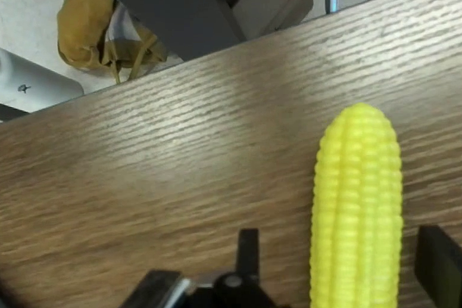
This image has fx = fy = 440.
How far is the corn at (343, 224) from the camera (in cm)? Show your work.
True span ≈ 3.7 cm
Edge pixels: (310, 223), (403, 227)
Span in pixels = √((403 − 310)² + (227 − 223)²) = 93 px
Distance = focal length × true span ÷ span in pixels = 440 × 3.7 ÷ 93 = 17.5 cm
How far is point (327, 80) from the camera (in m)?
0.194
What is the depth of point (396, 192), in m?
0.175
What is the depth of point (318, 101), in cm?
19.5
